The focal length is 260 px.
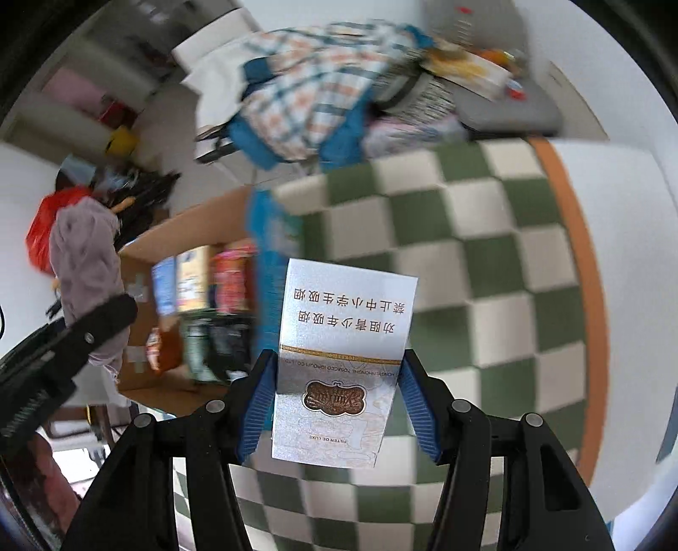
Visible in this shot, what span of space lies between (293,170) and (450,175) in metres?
1.126

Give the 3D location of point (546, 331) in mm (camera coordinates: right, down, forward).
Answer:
(253, 53, 237)

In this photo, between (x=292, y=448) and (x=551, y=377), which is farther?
(x=551, y=377)

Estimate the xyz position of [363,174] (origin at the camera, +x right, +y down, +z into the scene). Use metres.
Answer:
(0.038, -0.158, 0.340)

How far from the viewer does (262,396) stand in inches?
3.63

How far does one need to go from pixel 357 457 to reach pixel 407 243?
251 millimetres

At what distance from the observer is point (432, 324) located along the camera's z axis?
0.286 meters

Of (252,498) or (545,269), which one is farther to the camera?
(252,498)

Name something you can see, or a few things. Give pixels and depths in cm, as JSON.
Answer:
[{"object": "cigarette pack", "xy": [343, 360], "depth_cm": 11.2}]

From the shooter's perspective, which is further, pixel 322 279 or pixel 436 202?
pixel 436 202

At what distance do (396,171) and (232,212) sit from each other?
22.3 centimetres

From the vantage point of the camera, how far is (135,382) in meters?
0.342

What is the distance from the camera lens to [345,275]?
0.368 ft

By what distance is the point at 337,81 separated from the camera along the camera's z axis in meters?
0.594

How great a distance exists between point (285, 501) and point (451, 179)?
532 millimetres

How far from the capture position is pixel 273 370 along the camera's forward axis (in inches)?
4.37

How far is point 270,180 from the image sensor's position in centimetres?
129.8

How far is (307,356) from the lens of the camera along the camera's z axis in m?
0.114
